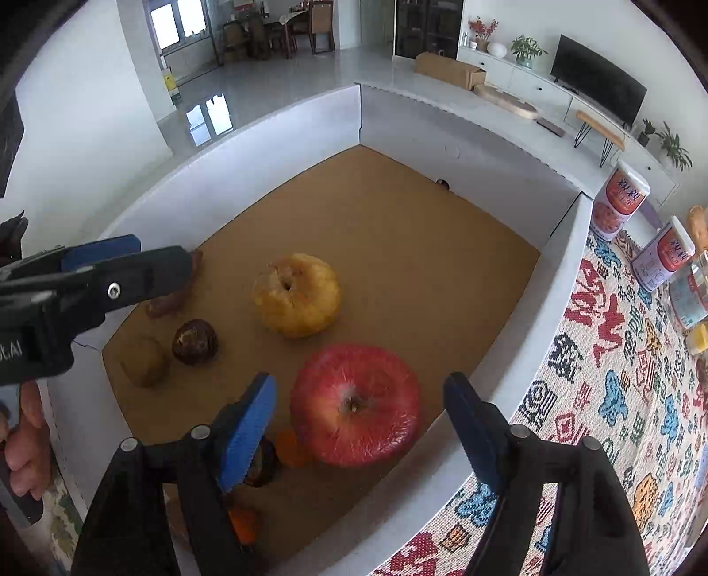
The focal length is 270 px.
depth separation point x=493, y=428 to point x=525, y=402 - 12.1 centimeters
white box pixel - x=544, y=310
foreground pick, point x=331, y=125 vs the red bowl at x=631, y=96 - not in view
